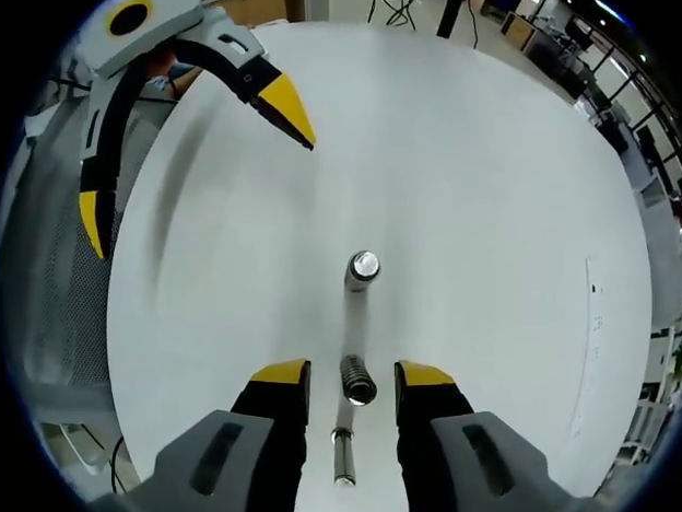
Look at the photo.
The spot at pixel [198, 318] appears at a camera distance of 15.0 cm.
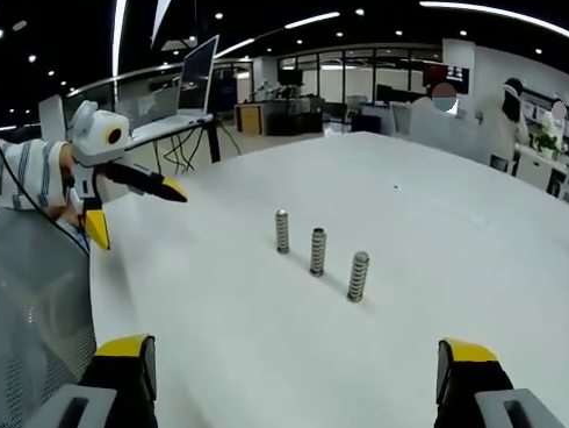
The spot at pixel [390, 239] appears at a camera distance of 33.5 cm.
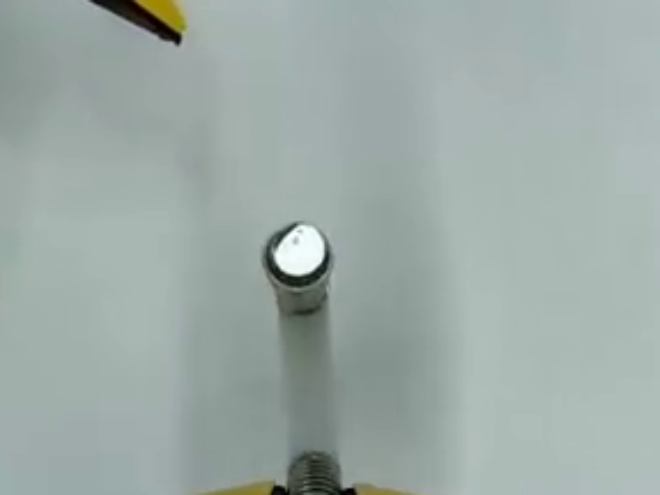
The spot at pixel [541, 37] appears at a camera distance of 18.7 cm.
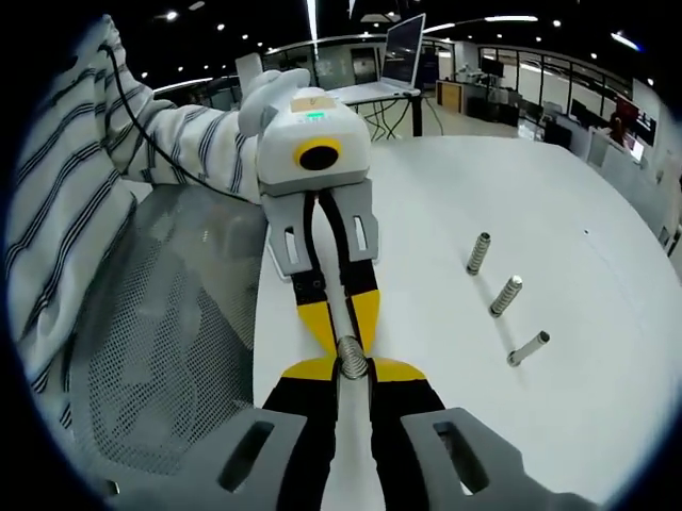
The spot at pixel [305, 298] appears at a camera distance of 14.7 cm.
